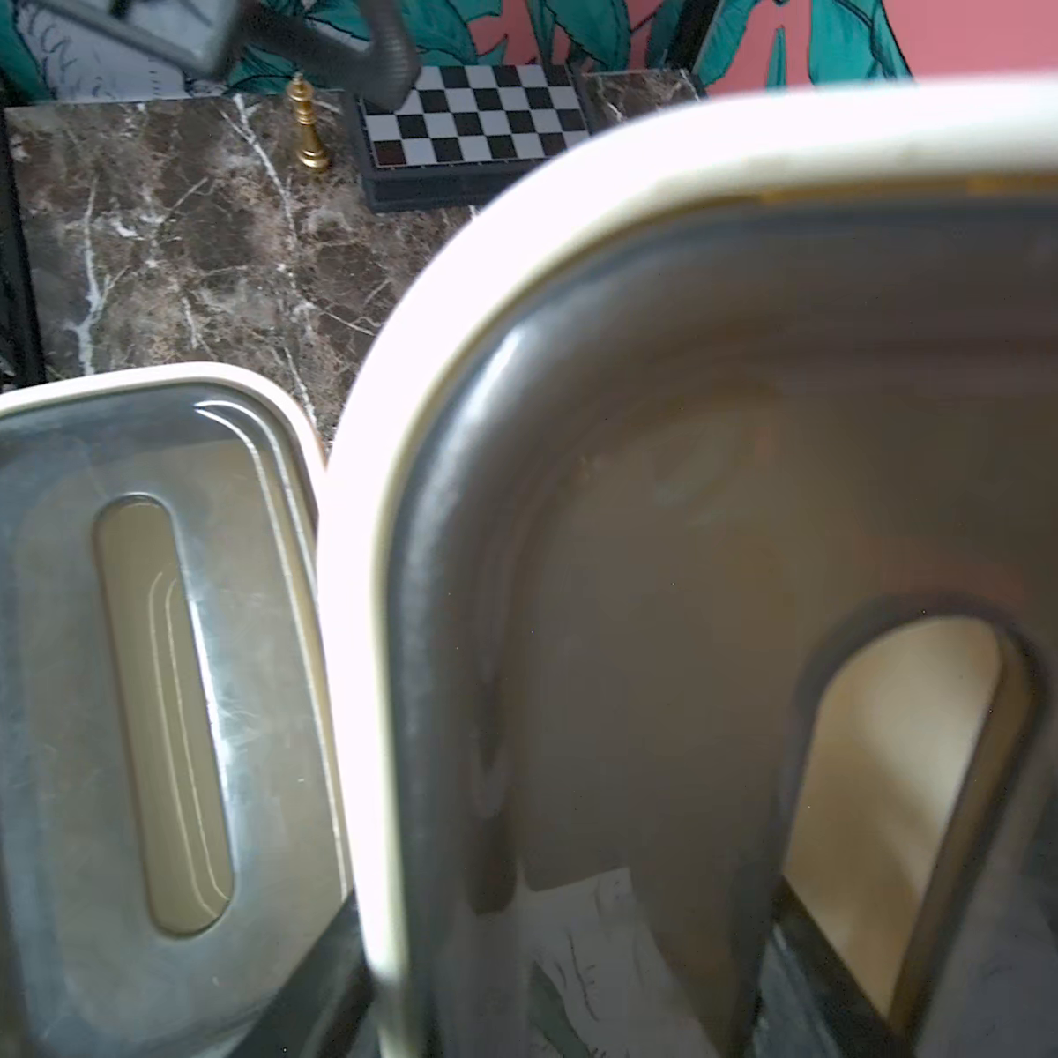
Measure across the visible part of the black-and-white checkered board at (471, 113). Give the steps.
True size: about 22.3 cm
Endpoints: (364, 121), (580, 106)
Size in the image = sqrt((580 - 364)^2 + (121 - 106)^2) = 217 px
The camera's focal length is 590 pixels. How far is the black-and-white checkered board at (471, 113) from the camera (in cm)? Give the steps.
Depth = focal length * true size / size in the image = 590 * 22.3 / 217 = 60.6 cm
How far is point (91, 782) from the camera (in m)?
0.17
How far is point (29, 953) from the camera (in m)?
0.15
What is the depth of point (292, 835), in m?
0.17
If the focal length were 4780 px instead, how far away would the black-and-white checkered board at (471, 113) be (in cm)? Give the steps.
Depth = focal length * true size / size in the image = 4780 * 22.3 / 217 = 491.2 cm
